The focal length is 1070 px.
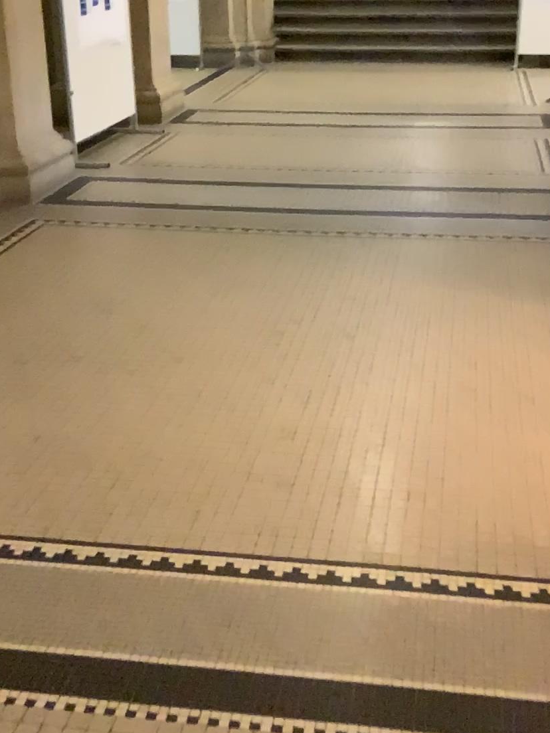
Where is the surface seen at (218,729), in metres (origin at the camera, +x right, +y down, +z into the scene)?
(-0.10, 0.67, 1.98)

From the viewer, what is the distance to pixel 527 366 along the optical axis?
3551mm

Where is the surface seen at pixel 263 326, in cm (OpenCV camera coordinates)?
(-4, -15, 395)

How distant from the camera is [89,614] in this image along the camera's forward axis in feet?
7.64

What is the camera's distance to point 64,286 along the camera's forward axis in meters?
4.42

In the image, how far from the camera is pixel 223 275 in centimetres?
450

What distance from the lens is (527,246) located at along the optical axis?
4796 millimetres

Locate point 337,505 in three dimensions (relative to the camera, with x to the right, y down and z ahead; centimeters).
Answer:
(16, 36, 276)

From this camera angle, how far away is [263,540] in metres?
2.61

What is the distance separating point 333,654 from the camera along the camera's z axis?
2.19 metres

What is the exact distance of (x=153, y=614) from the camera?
233 cm

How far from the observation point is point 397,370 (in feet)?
11.6
